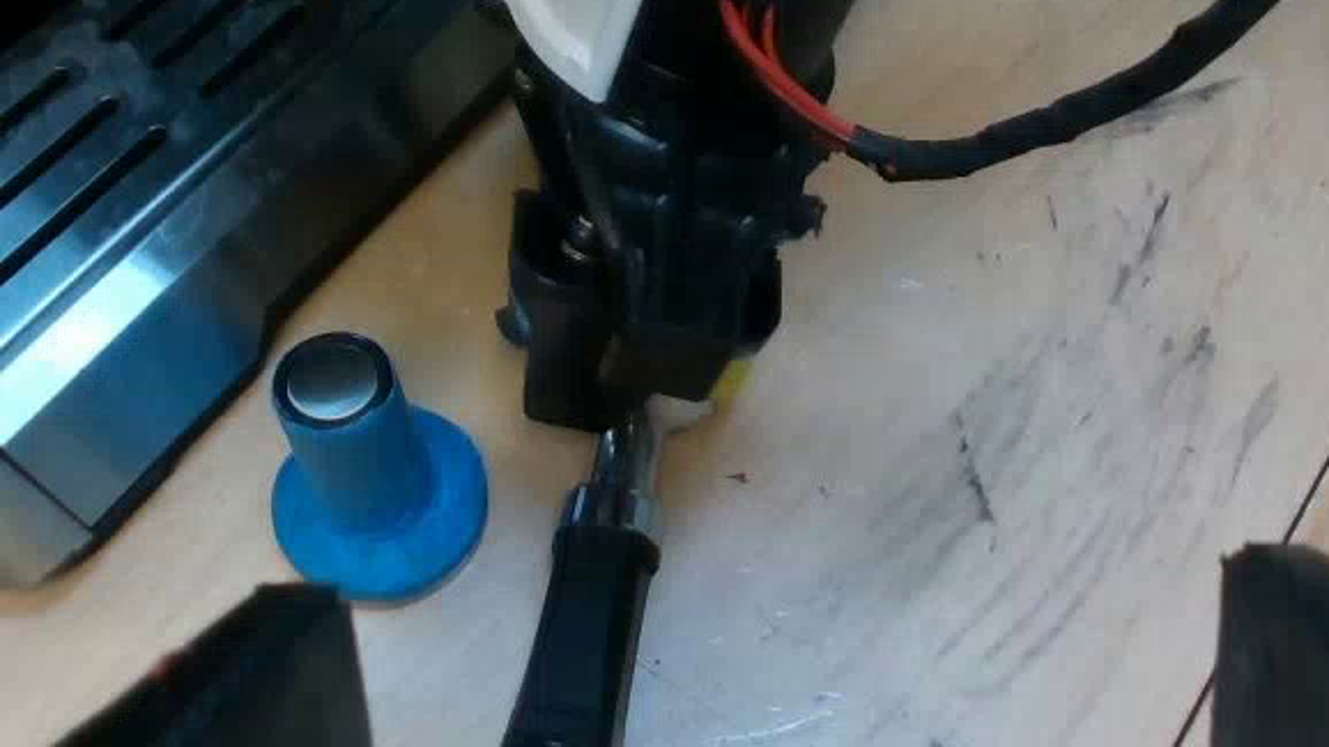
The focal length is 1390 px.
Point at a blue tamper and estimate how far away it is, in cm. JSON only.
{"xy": [369, 474], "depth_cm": 30.3}
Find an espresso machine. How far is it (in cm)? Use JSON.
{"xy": [164, 210], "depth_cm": 32.2}
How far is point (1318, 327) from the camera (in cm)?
39.3
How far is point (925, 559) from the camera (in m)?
0.351
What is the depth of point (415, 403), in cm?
36.3
